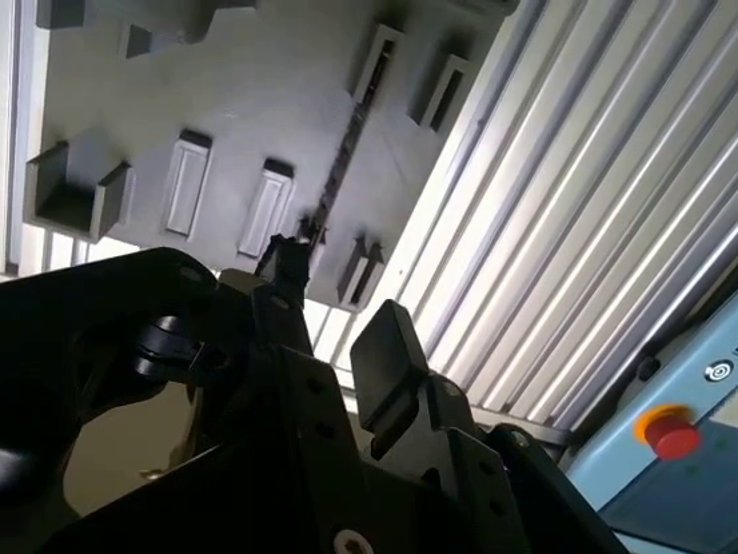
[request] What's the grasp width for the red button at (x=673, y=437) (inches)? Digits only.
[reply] 1.1
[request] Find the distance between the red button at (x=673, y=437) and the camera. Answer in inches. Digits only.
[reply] 13.1
